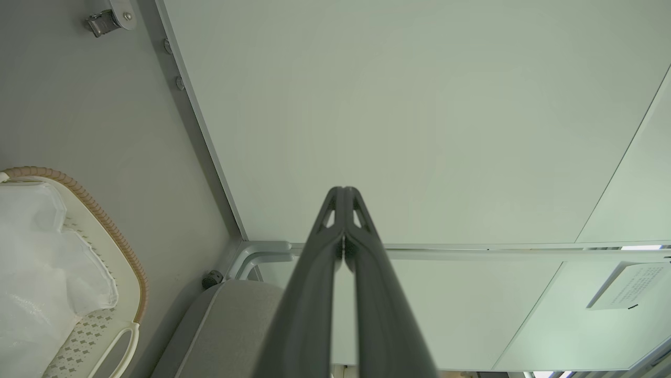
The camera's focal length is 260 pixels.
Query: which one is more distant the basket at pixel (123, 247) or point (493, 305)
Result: point (493, 305)
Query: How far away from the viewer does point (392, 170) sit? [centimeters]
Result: 73
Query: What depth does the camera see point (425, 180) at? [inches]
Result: 29
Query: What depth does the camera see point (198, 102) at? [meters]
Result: 0.65
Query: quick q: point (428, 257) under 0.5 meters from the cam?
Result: No
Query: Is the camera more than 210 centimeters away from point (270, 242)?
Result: No
